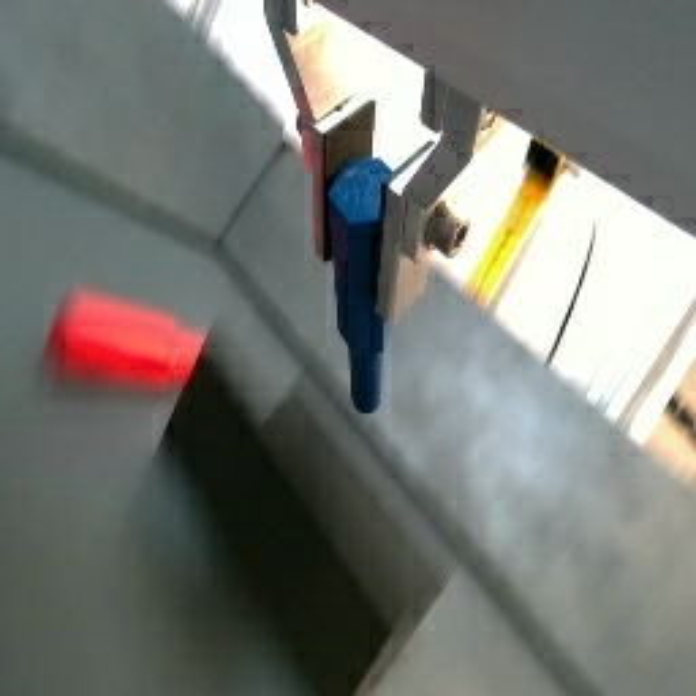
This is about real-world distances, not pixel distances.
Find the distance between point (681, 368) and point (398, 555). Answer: About 418 millimetres apart.
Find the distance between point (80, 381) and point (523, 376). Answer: About 396 millimetres apart.
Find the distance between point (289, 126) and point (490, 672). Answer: About 627 millimetres apart.
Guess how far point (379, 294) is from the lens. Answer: 133 millimetres, roughly.
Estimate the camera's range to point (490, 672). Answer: The camera is 249 millimetres from point (490, 672).
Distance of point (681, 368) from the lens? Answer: I'd say 453 millimetres.
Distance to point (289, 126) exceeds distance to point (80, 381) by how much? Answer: It's 491 millimetres farther away.
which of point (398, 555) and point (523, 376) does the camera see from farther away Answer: I'd go with point (523, 376).
